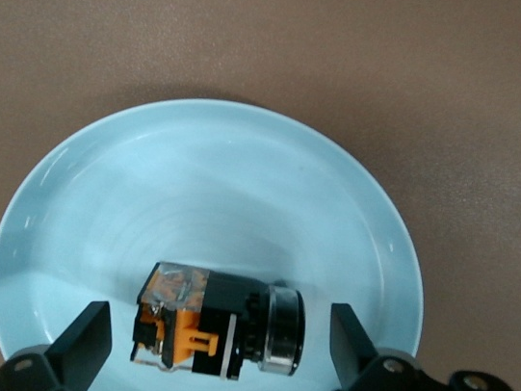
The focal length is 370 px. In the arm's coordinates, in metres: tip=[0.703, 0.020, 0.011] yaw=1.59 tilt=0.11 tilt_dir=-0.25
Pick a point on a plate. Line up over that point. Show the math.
Plate: at (226, 187)
Spot straight below the gripper: (220, 323)
Offset right in the image ≈ 0.004 m
Offset up in the image ≈ 0.060 m
Image right, in the arm's axes = (cos(yaw), sin(yaw)) = (cos(1.59), sin(1.59)) = (-0.019, 1.000)
Image up, in the arm's axes = (-sin(yaw), cos(yaw)) = (-1.000, -0.019)
Move = offset right · image right + offset up · image up = 0.004 · (-0.019, 1.000) + 0.060 · (-1.000, -0.019) = (-0.060, 0.003) m
Target = tip + move = (0.703, 0.020) + (-0.060, 0.003) = (0.643, 0.023) m
Distance to move = √((-0.060)² + 0.003²) = 0.060 m
Lined up before moving (within 0.02 m)? 0.060 ≥ 0.02, so no
